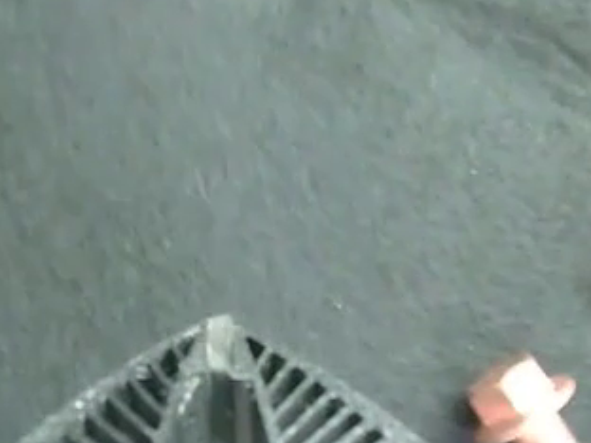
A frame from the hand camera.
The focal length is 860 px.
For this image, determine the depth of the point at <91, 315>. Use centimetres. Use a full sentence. In this image, the depth of the point at <91, 315> is roughly 15.4 centimetres.
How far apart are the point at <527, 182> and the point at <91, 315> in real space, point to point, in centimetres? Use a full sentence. The Euclidean distance from the point at <527, 182> to the point at <91, 315> measures 8.8 centimetres.
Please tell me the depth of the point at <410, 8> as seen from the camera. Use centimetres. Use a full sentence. Along the camera's viewing axis, the point at <410, 8> is 18.1 centimetres out.
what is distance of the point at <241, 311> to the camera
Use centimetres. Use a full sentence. The camera sees the point at <241, 311> at a depth of 15.7 centimetres.
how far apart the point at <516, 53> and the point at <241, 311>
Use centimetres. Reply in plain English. Straight-line distance, the point at <516, 53> to the point at <241, 311>: 8.0 centimetres.
